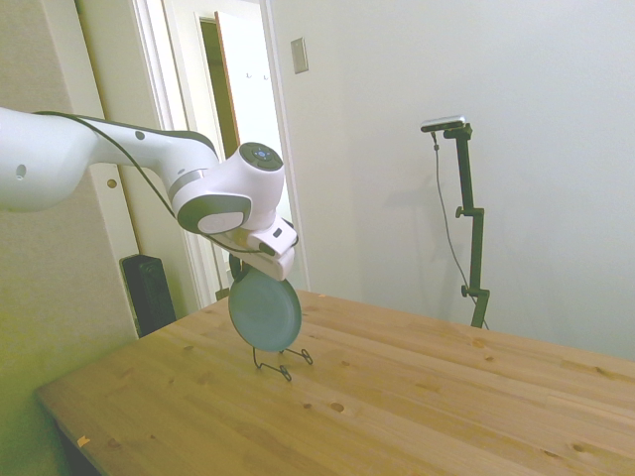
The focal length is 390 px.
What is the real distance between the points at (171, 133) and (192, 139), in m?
0.03
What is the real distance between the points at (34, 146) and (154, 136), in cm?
20.0
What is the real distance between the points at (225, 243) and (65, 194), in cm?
33.3
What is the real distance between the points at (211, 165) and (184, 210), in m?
0.09
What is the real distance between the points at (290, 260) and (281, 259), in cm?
2.9
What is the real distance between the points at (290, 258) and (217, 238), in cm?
15.0
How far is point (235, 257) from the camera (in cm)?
78.3
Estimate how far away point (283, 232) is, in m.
0.70
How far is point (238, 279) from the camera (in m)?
0.83
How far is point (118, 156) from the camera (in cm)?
56.0
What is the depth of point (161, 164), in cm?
60.6
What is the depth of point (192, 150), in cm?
60.4
